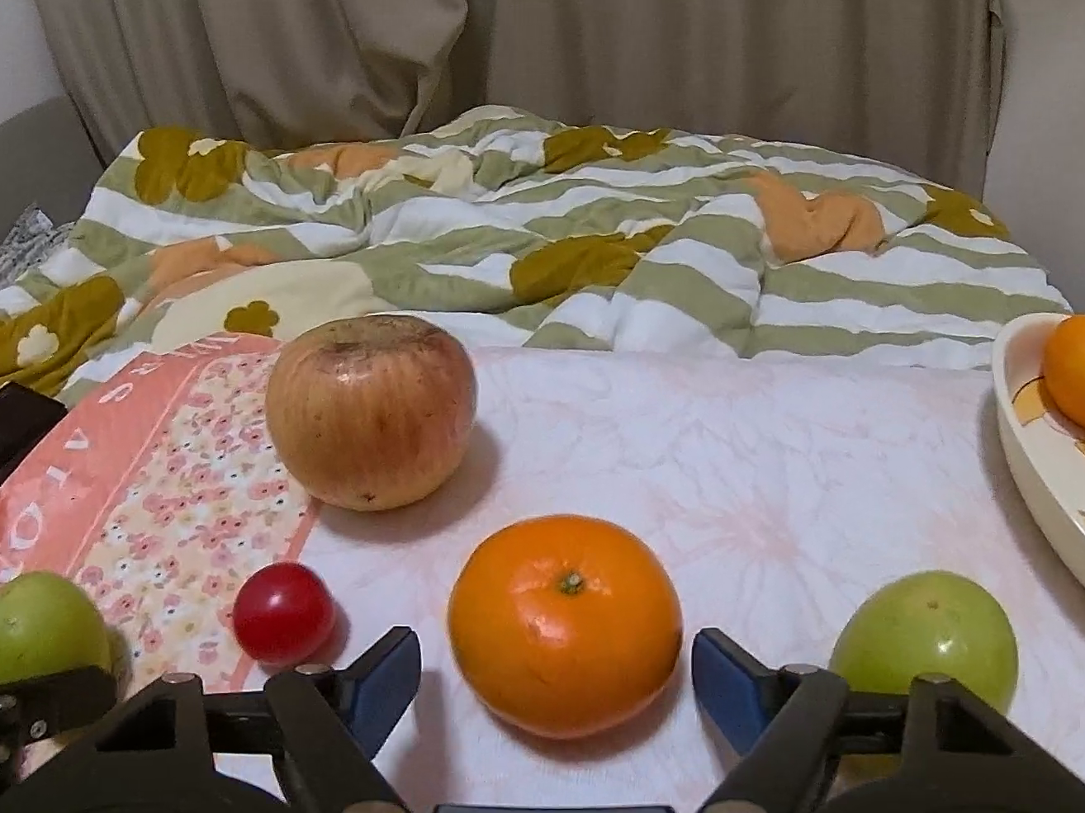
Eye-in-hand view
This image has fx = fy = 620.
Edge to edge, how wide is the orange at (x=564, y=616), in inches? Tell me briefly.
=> Just about 2.2 inches.
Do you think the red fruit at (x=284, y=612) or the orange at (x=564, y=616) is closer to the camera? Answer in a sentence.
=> The orange is in front.
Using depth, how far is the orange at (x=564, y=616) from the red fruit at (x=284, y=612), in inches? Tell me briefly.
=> Close to 3.3 inches.
